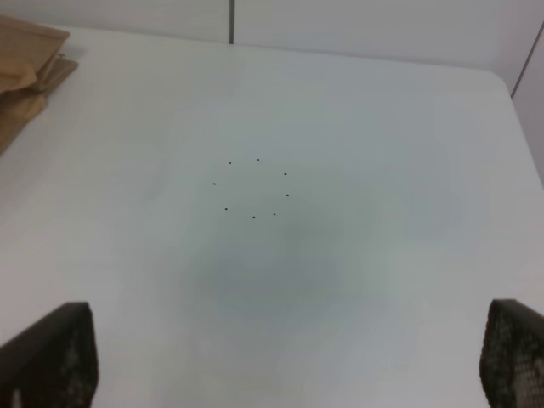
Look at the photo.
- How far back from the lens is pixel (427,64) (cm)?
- 70.9 cm
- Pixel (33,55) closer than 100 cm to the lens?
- Yes
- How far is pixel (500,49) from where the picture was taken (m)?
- 0.696 m
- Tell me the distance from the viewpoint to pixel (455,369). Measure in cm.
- 40.7 cm
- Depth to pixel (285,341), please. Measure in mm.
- 415 mm
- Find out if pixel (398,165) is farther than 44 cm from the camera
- Yes
